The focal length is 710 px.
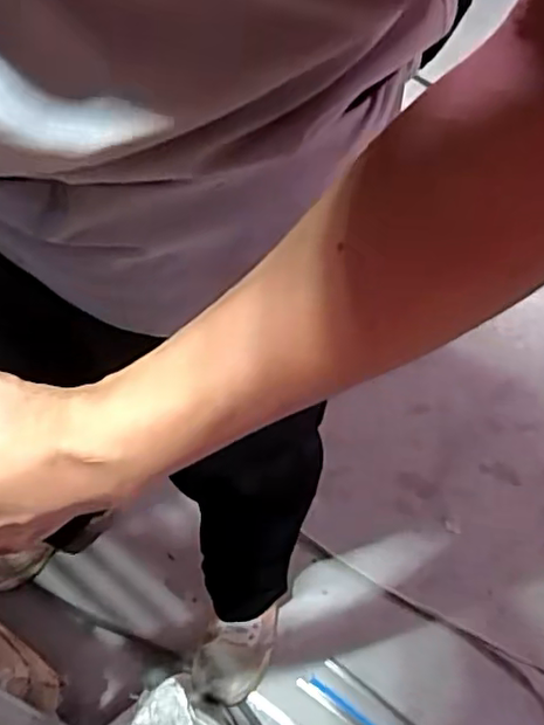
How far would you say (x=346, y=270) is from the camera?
0.244 m

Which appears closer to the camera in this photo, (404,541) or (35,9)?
(35,9)

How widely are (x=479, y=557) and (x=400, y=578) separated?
0.465 ft

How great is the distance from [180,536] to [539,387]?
82.1 centimetres

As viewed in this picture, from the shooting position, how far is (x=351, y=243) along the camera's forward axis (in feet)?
0.796

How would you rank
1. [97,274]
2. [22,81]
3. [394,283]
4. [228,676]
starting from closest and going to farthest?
[394,283] < [22,81] < [97,274] < [228,676]

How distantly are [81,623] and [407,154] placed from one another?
107.7 centimetres

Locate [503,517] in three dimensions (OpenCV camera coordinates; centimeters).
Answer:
(41.3, 27.8, 124.9)

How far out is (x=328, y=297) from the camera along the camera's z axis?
0.806 feet

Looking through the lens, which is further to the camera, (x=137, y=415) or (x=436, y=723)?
(x=436, y=723)

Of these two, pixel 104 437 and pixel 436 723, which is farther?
pixel 436 723

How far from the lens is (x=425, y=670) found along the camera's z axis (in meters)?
1.097

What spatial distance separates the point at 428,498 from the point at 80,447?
1111 millimetres

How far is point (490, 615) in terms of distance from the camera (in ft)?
3.727

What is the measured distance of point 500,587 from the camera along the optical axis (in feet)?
3.787

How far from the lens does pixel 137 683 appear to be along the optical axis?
1.075 metres

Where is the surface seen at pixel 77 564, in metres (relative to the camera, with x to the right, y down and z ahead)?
(-0.334, 0.346, 1.180)

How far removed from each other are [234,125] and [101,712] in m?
1.004

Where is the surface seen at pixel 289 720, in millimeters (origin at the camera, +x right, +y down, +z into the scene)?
(28, 562, 1049)

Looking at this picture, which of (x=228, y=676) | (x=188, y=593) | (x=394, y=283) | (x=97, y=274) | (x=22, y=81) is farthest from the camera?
(x=188, y=593)

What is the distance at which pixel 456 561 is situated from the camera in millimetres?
1195

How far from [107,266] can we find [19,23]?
136 mm

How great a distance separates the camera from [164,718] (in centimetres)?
76.0
